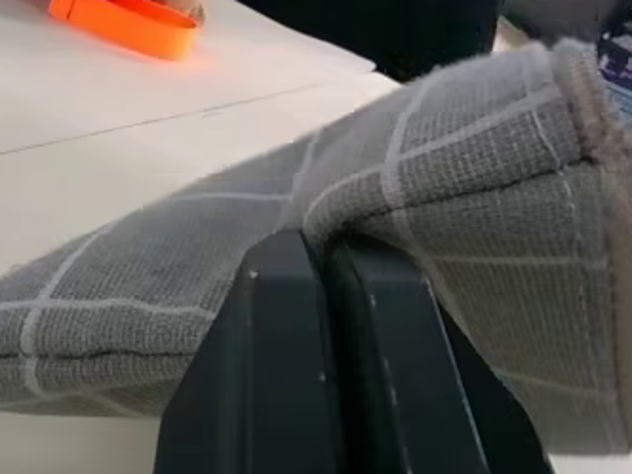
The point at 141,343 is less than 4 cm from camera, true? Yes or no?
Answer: no
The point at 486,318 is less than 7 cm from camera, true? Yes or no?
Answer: no
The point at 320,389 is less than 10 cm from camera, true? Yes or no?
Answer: yes
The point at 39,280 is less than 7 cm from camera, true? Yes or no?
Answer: no
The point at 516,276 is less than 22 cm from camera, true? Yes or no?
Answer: yes
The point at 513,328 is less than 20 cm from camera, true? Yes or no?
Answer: yes
